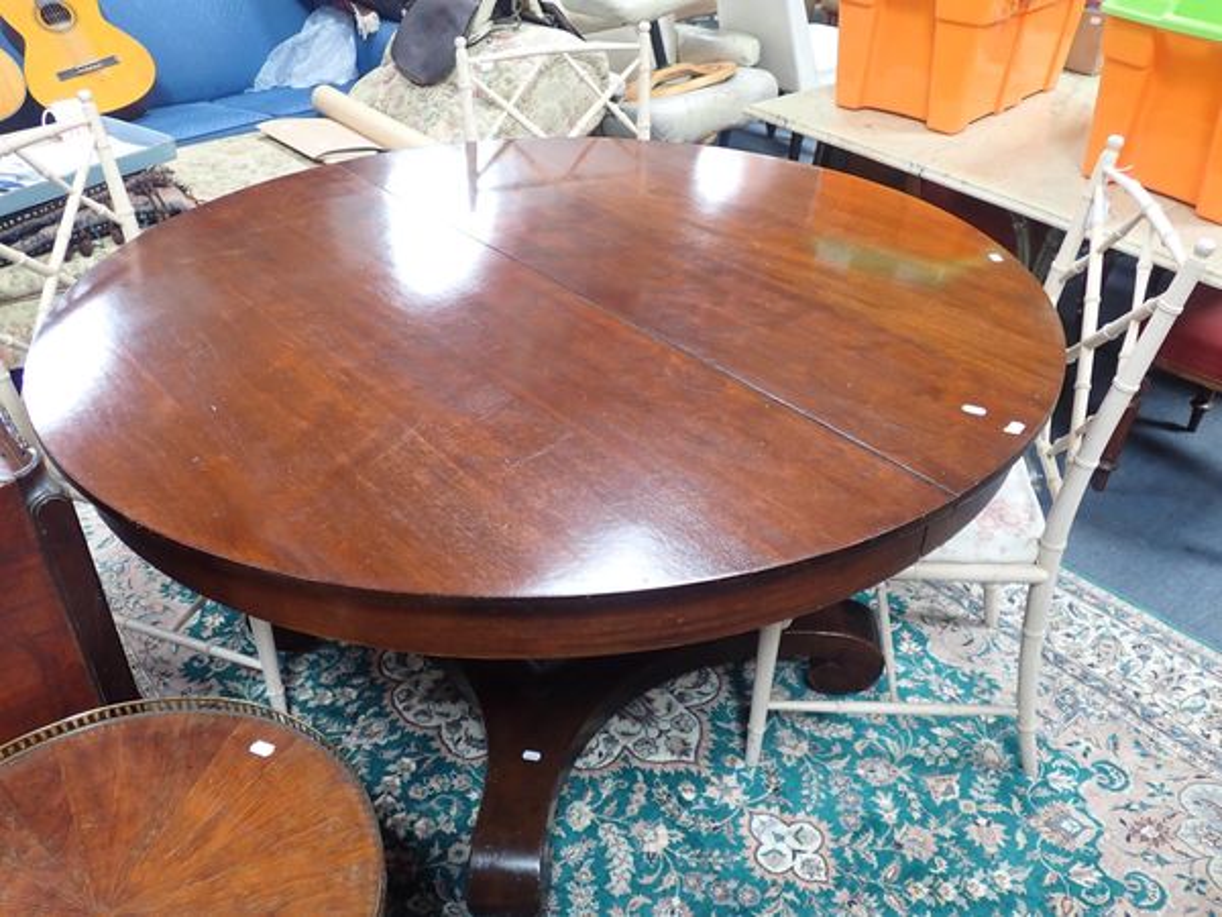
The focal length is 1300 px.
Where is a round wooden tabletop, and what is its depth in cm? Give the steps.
Pixel: (548, 392)
Opposite edges: (35, 408), (1062, 367)
Size in pixels = √((1062 - 35)² + (408 - 367)²) = 1028 px
True size ≈ 122.8 cm
Depth = focal length × true size / size in pixels = 1300 × 122.8 / 1028 = 155.3 cm
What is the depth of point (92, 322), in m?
1.670
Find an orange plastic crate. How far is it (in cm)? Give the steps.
Pixel: (1163, 111)
Opposite edges: (1131, 21), (1206, 219)
Size in pixels = √((1206 - 1131)² + (219 - 21)²) = 212 px
True size ≈ 34.9 cm
Depth = focal length × true size / size in pixels = 1300 × 34.9 / 212 = 214.0 cm
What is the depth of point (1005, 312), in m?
1.695
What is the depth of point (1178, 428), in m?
2.657
